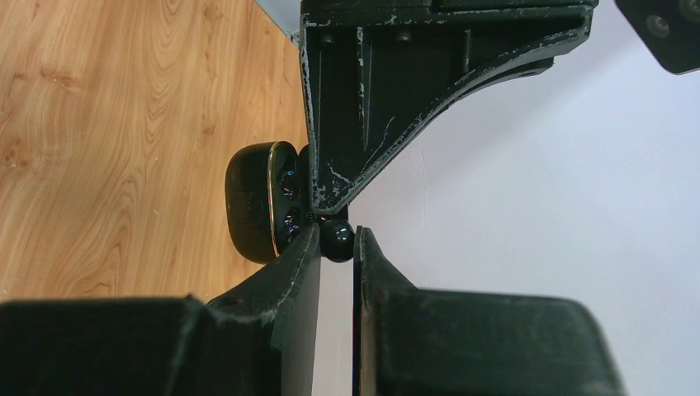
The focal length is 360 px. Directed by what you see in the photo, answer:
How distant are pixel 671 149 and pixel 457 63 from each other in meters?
0.495

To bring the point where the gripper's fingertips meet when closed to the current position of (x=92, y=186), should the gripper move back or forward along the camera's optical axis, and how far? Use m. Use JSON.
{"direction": "forward", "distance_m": 0.204}

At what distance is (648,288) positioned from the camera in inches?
16.57

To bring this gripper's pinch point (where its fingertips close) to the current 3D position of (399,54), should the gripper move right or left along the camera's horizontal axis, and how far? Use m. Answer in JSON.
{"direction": "right", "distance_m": 0.026}

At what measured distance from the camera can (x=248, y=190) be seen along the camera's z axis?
5.76 inches

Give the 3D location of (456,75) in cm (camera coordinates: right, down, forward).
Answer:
(4.0, -4.4, 12.9)

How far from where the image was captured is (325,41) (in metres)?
0.136

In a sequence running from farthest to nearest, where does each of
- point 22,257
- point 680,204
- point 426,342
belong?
point 680,204 → point 22,257 → point 426,342

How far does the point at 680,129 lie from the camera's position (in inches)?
17.77

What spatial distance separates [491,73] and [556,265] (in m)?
0.436

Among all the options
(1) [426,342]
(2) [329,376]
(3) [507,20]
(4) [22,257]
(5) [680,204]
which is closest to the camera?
(1) [426,342]

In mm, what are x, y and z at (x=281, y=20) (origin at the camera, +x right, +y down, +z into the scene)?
(-132, -354, 710)

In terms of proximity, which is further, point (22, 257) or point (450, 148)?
point (450, 148)

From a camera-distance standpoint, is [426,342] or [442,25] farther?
[442,25]

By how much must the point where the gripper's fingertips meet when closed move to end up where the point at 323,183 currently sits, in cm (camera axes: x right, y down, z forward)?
(-0.4, -2.3, 0.6)

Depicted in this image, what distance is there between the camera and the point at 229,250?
50.4 cm

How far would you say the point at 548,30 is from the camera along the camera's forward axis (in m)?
0.116

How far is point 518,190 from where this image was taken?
1.701ft

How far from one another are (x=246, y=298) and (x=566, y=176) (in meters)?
0.536

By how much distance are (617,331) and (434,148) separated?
0.349 m

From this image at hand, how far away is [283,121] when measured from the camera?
0.667m

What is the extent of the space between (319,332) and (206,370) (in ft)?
1.945

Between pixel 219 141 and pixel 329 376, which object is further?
pixel 329 376

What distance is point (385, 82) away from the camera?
0.138m

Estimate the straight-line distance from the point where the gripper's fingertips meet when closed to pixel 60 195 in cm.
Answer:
31.7

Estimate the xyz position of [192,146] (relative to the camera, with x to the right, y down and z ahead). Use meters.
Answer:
(-0.205, -0.066, 0.471)

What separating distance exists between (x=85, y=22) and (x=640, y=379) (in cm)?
72.6
